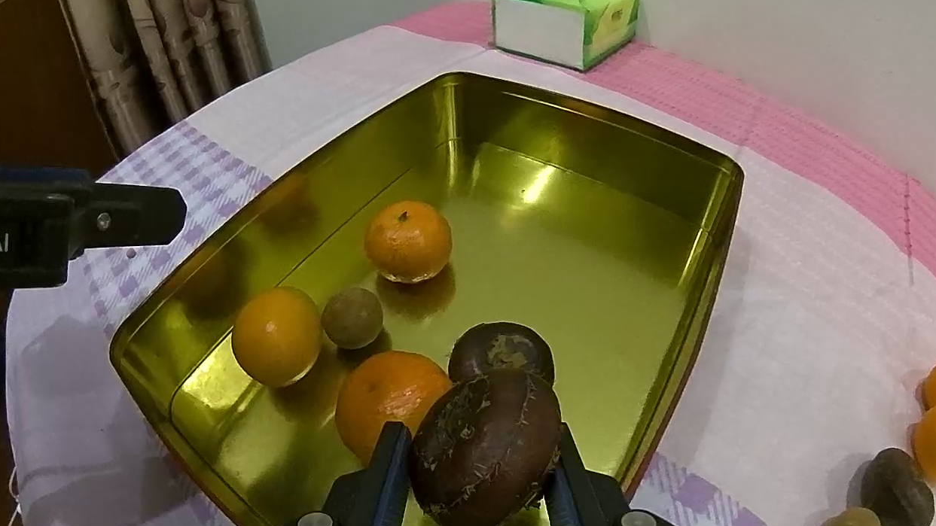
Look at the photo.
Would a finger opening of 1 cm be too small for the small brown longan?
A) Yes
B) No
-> A) Yes
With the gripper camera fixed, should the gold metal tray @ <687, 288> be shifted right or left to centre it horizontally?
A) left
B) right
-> A) left
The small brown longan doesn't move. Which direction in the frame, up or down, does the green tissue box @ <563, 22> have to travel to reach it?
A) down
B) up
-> A) down
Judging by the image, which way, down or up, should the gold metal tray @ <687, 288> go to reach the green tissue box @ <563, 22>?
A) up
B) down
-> A) up
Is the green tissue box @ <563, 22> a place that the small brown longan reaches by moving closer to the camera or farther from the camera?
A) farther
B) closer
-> A) farther
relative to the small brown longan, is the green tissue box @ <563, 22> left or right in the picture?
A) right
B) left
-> A) right
